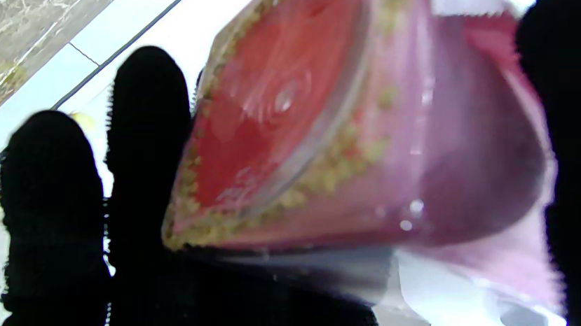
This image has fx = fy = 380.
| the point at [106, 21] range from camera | 26.9 inches |
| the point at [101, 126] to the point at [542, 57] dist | 26.4 inches |
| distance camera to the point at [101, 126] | 24.4 inches |
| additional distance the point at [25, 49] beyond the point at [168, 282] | 11.9 inches |
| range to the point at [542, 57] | 2.1 inches |
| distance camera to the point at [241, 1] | 33.2 inches |
